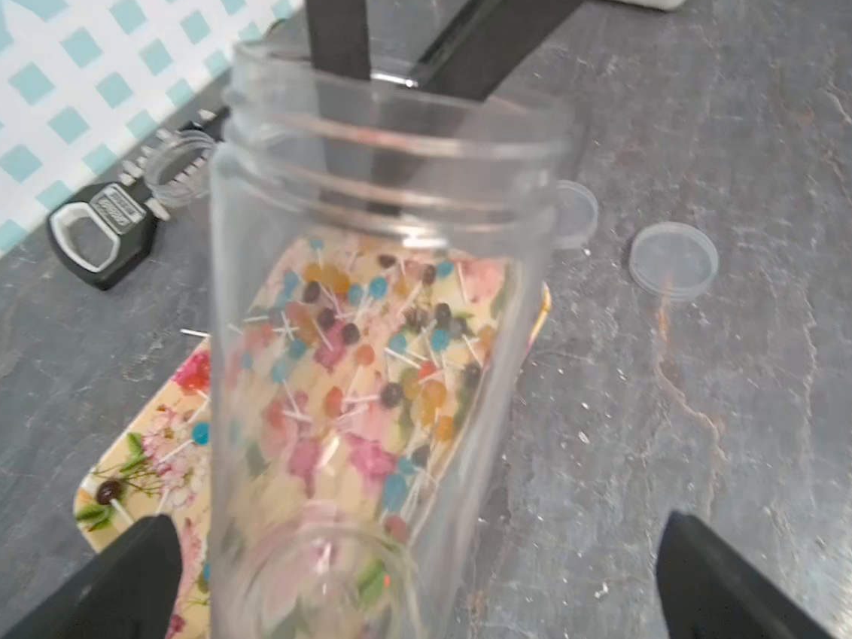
If a right-to-left scan line sweeps across the photo, does it pass the gripper after or before the lid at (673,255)? Return JSON.
Answer: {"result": "after"}
Which half of the frame is the worse place to drop a tool that must not touch the lid, right or left? Return JSON.
Answer: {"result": "right"}
If the photo were mistakenly rotated 180 degrees and then flipped left-to-right, which side of centre would the flowered tray at (162,481) be on, right or left? Return JSON.
Answer: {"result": "left"}
